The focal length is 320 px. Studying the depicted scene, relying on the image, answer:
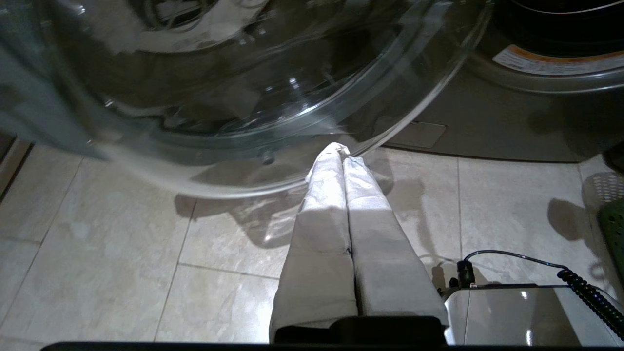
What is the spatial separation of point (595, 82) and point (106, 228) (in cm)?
105.9

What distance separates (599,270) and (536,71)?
505 mm

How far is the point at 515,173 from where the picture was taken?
0.80 meters

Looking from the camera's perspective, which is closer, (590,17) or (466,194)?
(590,17)

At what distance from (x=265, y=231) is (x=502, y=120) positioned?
1.889 ft

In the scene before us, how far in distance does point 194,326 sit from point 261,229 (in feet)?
0.82

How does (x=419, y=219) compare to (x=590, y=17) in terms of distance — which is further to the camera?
(x=419, y=219)

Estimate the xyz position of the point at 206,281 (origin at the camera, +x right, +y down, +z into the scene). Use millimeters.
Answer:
(-238, 227, 715)

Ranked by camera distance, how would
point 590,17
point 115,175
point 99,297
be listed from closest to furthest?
point 590,17
point 99,297
point 115,175

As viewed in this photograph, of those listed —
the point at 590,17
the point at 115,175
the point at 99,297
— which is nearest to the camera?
the point at 590,17

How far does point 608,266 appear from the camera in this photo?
72.9cm

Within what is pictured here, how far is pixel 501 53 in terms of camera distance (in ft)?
1.78

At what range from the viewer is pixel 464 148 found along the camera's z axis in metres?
0.77

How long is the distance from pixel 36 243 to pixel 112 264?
0.20 m

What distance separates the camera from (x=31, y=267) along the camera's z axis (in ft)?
2.38

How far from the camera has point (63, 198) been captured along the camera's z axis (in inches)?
31.19

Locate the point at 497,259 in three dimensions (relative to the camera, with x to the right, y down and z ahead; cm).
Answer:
(42.9, 18.1, 73.1)

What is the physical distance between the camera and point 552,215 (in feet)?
2.52

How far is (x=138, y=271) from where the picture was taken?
2.373 feet

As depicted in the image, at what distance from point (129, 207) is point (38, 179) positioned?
0.27 m

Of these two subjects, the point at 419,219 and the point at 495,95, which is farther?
the point at 419,219

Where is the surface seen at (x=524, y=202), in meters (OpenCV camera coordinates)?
(0.523, 0.053, 0.777)

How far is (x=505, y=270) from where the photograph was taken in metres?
0.72
